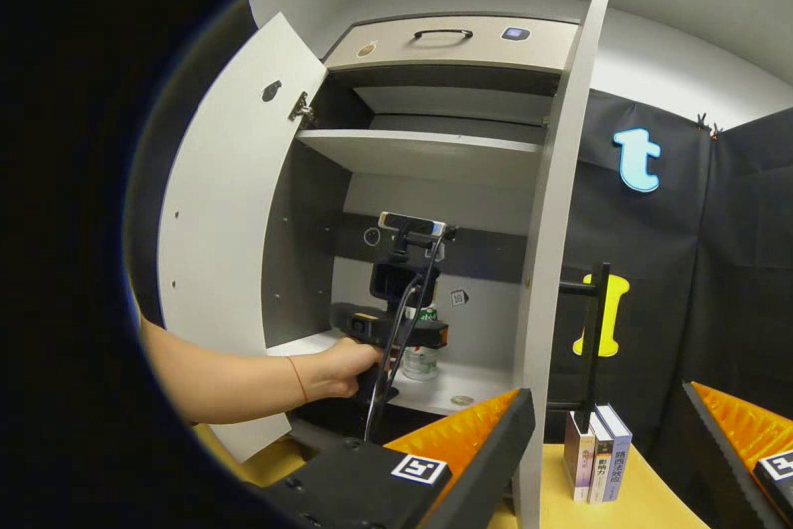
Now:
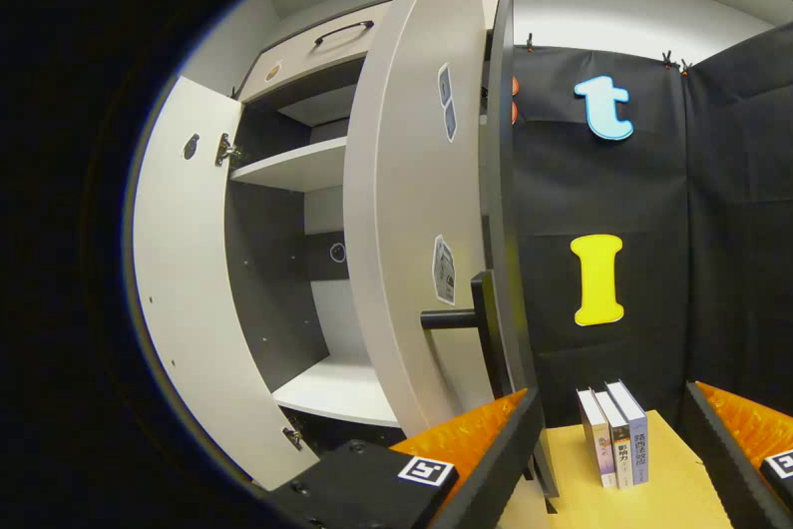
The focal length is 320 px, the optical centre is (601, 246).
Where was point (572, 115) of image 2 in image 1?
[608, 161]
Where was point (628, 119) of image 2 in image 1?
[657, 174]
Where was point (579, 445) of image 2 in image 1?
[555, 462]
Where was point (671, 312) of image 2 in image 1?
[660, 357]
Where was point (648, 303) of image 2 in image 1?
[642, 345]
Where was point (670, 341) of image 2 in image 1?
[654, 384]
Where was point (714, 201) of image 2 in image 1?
[720, 260]
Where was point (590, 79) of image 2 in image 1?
[629, 129]
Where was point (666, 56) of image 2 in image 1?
[701, 118]
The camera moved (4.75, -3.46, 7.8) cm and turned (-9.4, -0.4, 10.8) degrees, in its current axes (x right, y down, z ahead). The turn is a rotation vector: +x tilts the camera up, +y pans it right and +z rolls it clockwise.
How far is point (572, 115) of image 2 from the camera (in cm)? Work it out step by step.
In image 1: (608, 161)
Lens distortion: too large to triangulate
Estimated depth ≈ 99.7 cm
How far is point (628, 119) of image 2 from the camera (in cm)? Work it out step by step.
In image 1: (657, 174)
Lens distortion: too large to triangulate
Estimated depth ≈ 106.7 cm
